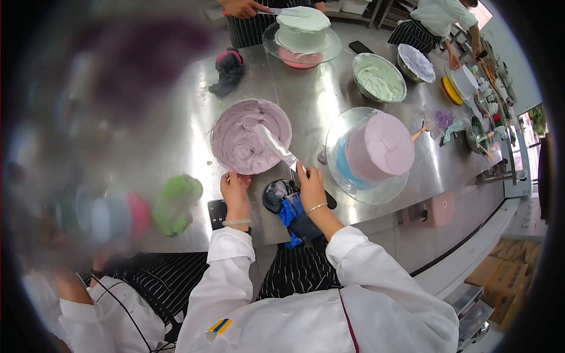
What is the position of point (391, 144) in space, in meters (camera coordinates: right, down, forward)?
(0.271, -0.080, 0.361)

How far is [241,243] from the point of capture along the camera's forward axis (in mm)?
369

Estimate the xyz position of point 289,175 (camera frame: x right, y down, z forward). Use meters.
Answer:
(0.037, -0.008, 0.568)

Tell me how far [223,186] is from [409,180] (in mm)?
646

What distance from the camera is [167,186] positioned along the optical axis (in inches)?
21.77

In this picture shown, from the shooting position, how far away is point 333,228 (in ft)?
1.34

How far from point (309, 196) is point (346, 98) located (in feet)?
1.61

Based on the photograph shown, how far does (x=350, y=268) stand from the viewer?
331 millimetres

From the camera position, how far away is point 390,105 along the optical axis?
60.5 centimetres

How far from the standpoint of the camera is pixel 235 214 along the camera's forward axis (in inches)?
15.80

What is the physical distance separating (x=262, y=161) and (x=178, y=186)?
319 millimetres

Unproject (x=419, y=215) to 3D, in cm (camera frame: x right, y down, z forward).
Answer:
(132.0, 34.2, 126.6)

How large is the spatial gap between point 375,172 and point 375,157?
11.9cm

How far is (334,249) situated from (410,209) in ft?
4.14

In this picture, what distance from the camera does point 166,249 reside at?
0.54 m

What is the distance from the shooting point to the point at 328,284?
43.0 cm

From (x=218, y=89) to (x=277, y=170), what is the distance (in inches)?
14.07

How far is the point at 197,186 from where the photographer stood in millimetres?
559
